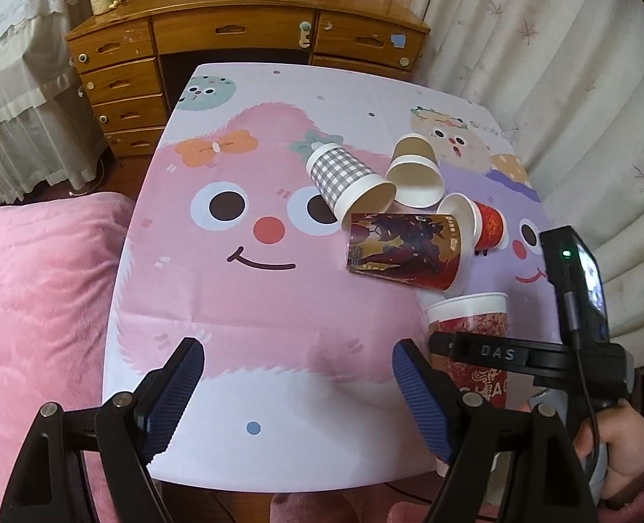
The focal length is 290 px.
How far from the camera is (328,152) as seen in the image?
309 mm

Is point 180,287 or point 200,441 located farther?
point 180,287

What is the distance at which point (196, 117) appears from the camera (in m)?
0.380

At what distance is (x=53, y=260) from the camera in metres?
0.354

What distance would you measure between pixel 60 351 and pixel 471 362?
0.563 m

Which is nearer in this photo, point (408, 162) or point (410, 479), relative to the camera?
point (410, 479)

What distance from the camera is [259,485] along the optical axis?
20.0cm

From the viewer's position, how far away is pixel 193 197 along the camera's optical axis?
1.035 feet

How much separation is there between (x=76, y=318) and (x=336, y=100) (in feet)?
1.955

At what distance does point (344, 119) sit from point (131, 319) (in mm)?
420

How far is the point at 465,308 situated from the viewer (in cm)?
23.8

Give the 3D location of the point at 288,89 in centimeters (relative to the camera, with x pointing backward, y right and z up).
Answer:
(-45.0, -5.6, 31.1)

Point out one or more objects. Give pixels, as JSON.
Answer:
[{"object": "pink quilt", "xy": [17, 315]}]

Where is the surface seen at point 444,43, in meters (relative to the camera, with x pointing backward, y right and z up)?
(-0.679, 0.423, 0.715)

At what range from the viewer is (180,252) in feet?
0.928

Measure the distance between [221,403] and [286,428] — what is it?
6.4 cm

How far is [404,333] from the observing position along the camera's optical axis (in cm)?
29.2

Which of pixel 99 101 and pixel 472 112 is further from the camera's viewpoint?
pixel 99 101
